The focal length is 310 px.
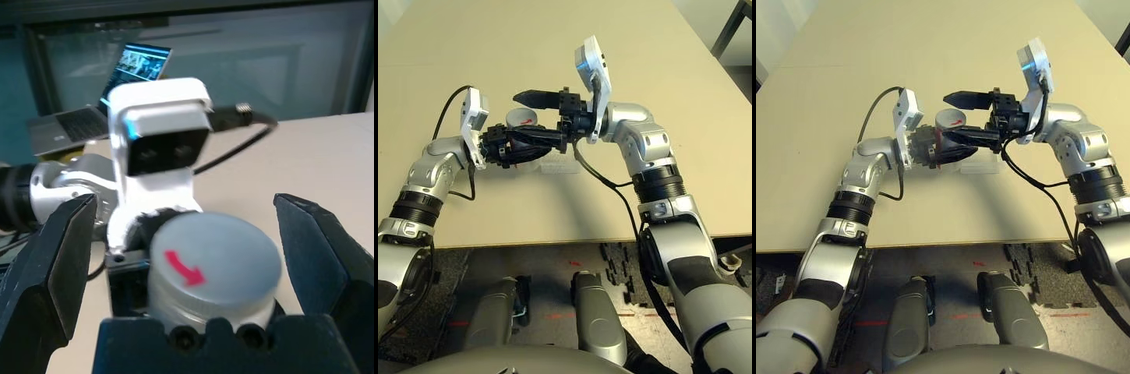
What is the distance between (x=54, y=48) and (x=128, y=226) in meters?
1.06

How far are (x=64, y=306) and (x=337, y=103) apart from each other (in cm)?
149.5

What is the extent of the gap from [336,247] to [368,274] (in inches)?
0.41

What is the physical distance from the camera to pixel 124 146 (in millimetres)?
149

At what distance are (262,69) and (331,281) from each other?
48.74 inches

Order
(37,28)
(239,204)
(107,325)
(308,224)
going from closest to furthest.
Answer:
(107,325) → (308,224) → (239,204) → (37,28)

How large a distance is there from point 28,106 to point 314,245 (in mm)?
1247

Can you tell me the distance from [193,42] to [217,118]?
1.04 m

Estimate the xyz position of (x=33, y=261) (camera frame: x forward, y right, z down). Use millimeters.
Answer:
(78, -41, 20)

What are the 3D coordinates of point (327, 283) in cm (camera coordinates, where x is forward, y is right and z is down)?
(8.9, 3.9, 2.7)

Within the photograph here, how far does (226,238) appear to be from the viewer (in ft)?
0.42

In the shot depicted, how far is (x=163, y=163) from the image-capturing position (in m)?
0.17

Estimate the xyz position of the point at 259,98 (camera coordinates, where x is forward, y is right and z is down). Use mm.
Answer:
(1265, 285, -356)

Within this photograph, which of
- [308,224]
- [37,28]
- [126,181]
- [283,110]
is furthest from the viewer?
[283,110]

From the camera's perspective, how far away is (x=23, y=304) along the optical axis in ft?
0.23

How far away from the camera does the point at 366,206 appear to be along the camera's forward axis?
0.45 metres

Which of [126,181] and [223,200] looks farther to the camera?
[223,200]

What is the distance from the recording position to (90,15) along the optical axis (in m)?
0.91

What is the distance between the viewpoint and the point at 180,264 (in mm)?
115

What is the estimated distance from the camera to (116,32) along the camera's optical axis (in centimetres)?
103.8

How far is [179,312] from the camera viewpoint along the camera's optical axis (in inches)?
4.26

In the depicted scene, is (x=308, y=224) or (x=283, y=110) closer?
(x=308, y=224)

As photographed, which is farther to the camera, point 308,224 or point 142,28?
point 142,28
